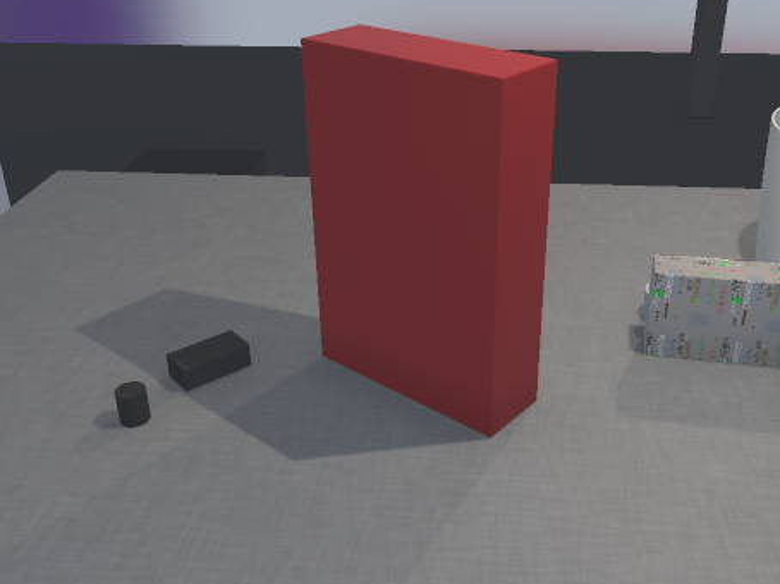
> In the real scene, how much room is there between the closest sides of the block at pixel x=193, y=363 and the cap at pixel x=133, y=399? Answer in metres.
0.03
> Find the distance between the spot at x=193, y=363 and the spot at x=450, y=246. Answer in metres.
0.23
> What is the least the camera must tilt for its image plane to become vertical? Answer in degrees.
28
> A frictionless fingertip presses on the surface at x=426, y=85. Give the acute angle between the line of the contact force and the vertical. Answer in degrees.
90
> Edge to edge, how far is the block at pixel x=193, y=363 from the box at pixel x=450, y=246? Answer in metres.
0.06
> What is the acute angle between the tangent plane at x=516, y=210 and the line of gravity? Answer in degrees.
0
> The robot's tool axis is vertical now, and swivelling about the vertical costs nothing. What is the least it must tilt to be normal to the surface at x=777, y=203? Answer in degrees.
87
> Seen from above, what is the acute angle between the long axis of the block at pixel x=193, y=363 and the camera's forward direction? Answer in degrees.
53
